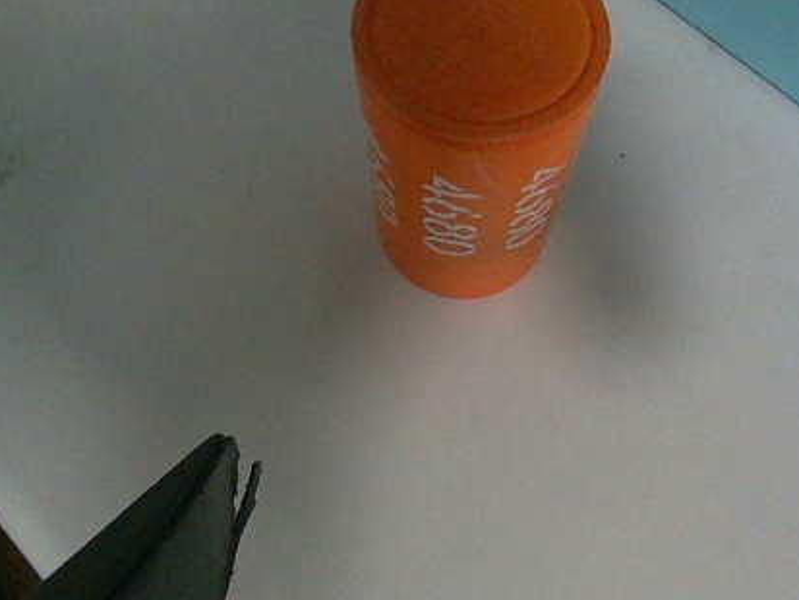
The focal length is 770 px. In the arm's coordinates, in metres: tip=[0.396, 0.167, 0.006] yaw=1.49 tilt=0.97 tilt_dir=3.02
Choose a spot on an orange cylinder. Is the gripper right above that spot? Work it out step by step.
Orange cylinder: pixel (480, 28)
Going straight down, the gripper lands at: (464, 527)
Offset right in the picture ≈ -0.005 m (measured parallel to the ground, though from here the point appears right of the landing spot)
Offset up in the picture ≈ 0.074 m
Picture right, in the arm's axes = (cos(yaw), sin(yaw)) = (cos(1.49), sin(1.49)) = (0.081, 0.997)
Picture up, in the arm's axes = (-sin(yaw), cos(yaw)) = (-0.997, 0.081)
Move = offset right × picture right + offset up × picture up = -0.005 × (0.081, 0.997) + 0.074 × (-0.997, 0.081) = (-0.074, 0.001) m
Target = tip + move = (0.396, 0.167) + (-0.074, 0.001) = (0.322, 0.168) m
Distance to move = √((-0.074)² + 0.001²) = 0.074 m
Lined up (within 0.02 m)? 0.074 ≥ 0.02, so no
